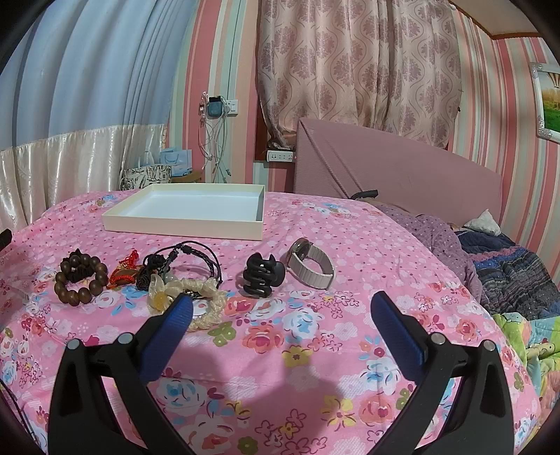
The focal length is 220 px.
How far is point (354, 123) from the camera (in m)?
1.083
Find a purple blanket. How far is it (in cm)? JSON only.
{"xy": [436, 236], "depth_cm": 76.1}
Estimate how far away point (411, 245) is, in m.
0.366
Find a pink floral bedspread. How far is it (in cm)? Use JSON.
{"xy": [296, 372], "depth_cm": 14.6}
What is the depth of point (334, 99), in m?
1.023
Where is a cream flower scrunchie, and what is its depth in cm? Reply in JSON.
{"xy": [162, 294], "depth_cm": 17.8}
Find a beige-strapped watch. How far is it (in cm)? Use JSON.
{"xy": [302, 250], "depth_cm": 29.0}
